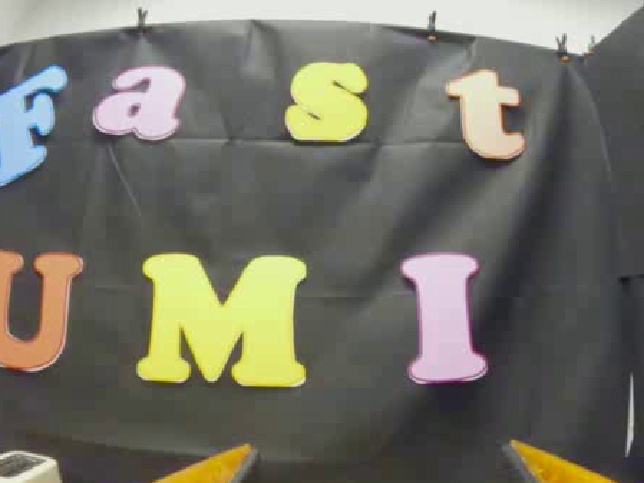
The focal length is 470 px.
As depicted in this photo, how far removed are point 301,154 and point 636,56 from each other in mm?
884

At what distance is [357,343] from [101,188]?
0.70m

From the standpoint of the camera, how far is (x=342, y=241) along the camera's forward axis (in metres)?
0.98

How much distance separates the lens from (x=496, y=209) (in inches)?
38.22

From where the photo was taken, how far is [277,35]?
46.39 inches

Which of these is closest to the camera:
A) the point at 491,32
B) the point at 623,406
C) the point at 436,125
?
the point at 623,406

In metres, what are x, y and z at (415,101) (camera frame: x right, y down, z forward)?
(0.227, -0.407, 1.100)

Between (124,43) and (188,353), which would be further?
(124,43)

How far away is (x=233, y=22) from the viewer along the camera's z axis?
1.16 metres

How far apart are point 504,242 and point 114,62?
3.688 feet

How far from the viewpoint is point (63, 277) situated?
910mm

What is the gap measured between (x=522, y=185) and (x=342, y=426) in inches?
28.37

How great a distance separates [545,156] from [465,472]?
0.84 m

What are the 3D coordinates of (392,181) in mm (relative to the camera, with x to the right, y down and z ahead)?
(156, -155, 1017)

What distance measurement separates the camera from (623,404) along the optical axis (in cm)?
79.8

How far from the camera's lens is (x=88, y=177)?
978 mm

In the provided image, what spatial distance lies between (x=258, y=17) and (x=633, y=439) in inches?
62.47

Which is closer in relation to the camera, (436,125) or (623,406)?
(623,406)

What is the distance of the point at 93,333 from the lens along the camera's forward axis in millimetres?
894

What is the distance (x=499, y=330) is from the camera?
906 mm

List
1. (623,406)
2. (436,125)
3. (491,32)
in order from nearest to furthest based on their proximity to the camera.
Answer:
(623,406), (436,125), (491,32)

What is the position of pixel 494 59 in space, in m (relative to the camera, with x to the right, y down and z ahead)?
(0.458, -0.584, 1.122)

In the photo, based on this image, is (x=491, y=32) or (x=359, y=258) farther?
(x=491, y=32)
